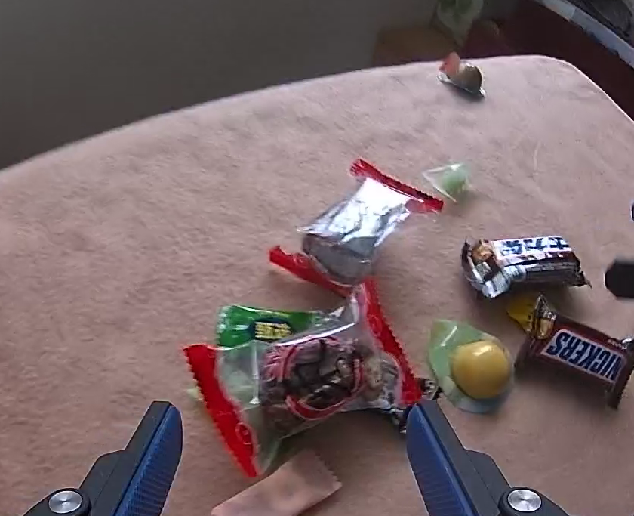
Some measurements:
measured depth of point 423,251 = 23.9 centimeters.
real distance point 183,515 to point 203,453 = 2.7 centimeters.
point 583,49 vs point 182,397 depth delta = 48.5 centimeters.
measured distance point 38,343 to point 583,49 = 86.9 centimeters.
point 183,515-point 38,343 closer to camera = Point 183,515.
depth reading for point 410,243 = 24.1 centimeters.
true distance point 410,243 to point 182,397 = 13.7 centimeters.
